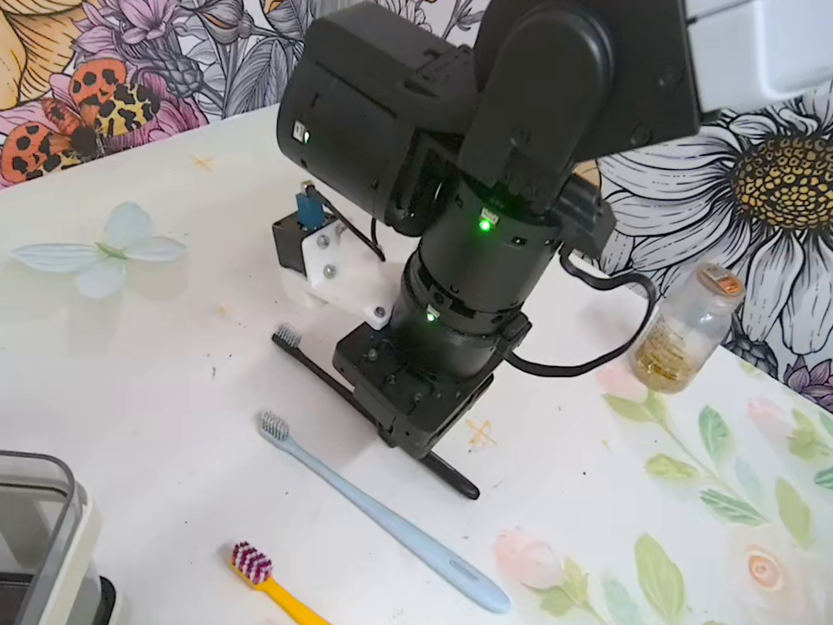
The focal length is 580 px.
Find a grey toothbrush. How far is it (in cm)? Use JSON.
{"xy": [463, 576], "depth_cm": 33.7}
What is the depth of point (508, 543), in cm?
36.6
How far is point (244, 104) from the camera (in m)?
0.674
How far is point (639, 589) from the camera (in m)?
0.363
